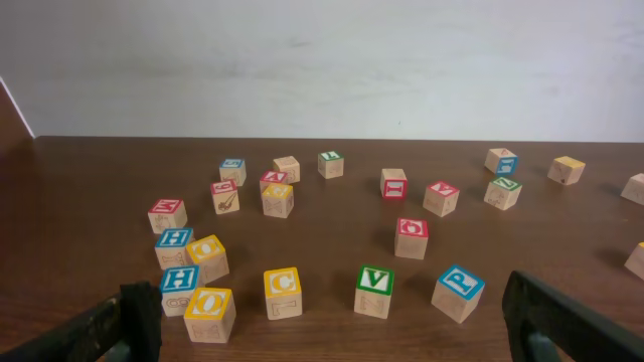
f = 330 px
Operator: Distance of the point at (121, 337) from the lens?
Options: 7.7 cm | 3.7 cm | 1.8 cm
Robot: 7.7 cm
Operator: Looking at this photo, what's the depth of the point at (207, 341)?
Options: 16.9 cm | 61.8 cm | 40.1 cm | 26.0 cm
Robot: 26.0 cm
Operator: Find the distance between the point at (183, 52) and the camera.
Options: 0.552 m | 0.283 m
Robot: 0.552 m
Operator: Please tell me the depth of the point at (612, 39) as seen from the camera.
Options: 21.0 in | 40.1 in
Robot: 21.0 in
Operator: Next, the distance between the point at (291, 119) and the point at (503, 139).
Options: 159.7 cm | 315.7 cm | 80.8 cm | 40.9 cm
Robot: 40.9 cm
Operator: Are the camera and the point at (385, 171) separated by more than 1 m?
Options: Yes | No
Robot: No
